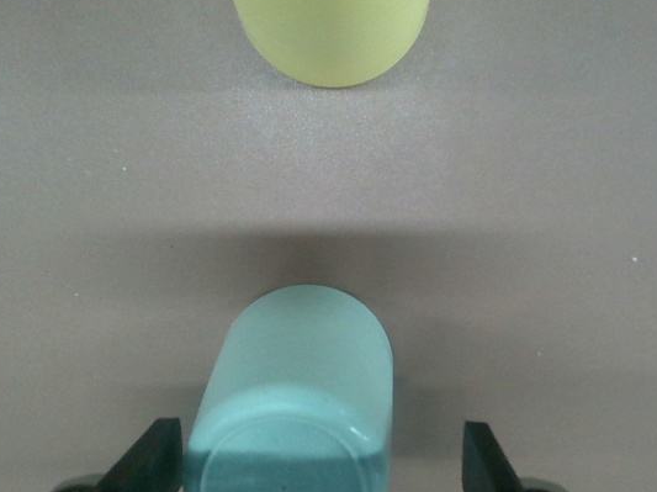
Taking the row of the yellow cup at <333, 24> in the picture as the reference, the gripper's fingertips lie below it.
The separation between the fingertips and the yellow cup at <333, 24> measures 13 centimeters.
